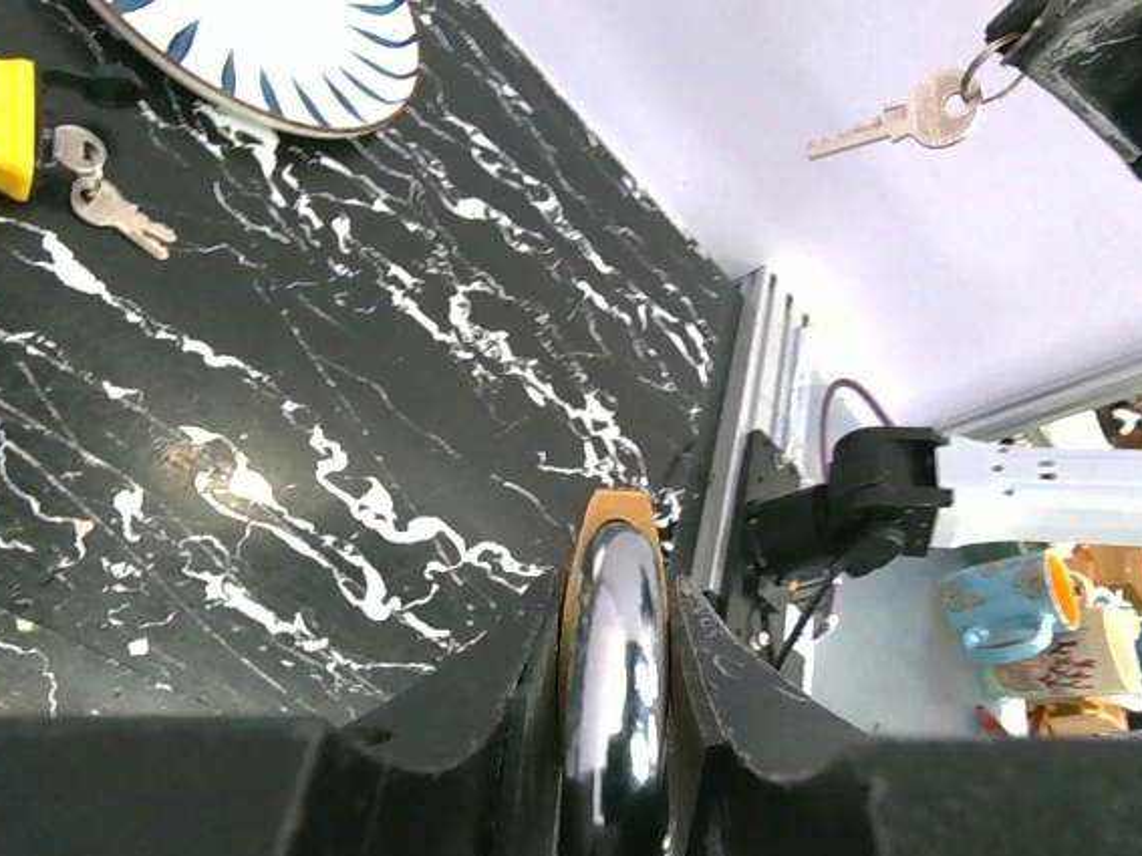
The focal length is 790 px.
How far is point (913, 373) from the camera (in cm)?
85.8
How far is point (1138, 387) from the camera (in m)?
0.790
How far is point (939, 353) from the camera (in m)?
0.831
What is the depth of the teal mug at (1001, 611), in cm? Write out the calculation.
Real size ≈ 15.7 cm
Edges: (950, 623), (1090, 593)
Size in pixels = √((1090 − 950)² + (623 − 593)²) = 143 px
Distance = focal length × real size ÷ size in pixels = 790 × 15.7 ÷ 143 = 86.7 cm
